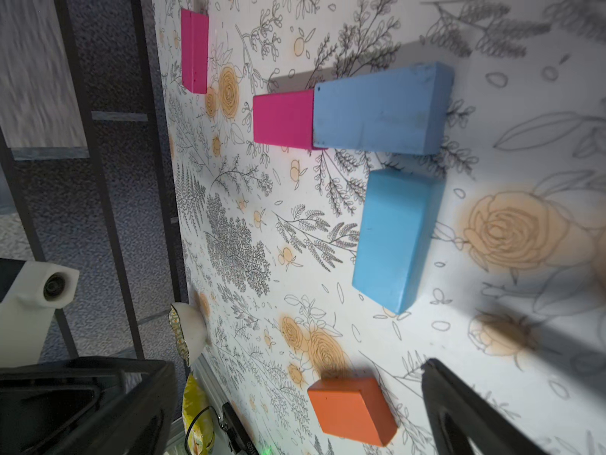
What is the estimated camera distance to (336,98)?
0.125 metres

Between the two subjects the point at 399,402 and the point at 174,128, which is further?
the point at 174,128

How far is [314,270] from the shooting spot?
18.5 centimetres

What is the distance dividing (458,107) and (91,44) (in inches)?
18.54

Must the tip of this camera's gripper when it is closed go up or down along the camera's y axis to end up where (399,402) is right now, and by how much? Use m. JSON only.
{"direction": "down", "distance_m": 0.044}

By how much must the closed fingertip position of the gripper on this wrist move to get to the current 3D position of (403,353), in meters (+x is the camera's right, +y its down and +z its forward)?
(0.057, 0.013, 0.046)

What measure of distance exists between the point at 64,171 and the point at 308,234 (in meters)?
0.406

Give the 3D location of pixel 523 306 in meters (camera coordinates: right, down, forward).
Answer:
(0.083, 0.028, 0.098)

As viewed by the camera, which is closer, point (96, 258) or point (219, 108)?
point (219, 108)

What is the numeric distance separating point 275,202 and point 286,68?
88 millimetres

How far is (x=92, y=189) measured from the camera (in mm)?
391

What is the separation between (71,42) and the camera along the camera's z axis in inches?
13.11

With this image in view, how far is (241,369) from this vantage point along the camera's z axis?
339 millimetres

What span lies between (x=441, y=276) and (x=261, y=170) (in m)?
0.150

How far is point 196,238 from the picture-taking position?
377mm

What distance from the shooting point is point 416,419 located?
14.3 centimetres

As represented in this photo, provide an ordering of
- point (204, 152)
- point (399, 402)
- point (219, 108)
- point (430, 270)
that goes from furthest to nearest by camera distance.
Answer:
point (204, 152)
point (219, 108)
point (399, 402)
point (430, 270)

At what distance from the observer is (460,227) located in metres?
0.109

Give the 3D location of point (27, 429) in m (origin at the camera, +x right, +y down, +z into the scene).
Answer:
(-0.155, 0.105, 0.138)

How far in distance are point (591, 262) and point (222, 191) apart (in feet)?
0.881

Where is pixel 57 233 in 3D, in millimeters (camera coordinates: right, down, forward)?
(-375, 9, 378)

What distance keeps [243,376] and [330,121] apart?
12.92 inches

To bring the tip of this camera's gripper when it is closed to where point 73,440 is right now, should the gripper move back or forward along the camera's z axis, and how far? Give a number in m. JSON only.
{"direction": "back", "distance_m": 0.034}

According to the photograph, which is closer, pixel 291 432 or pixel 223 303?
pixel 291 432

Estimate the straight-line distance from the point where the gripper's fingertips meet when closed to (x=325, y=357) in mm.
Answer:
110

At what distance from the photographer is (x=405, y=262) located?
11.6 centimetres

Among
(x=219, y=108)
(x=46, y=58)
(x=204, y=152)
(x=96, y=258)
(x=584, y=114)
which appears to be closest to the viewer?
(x=584, y=114)
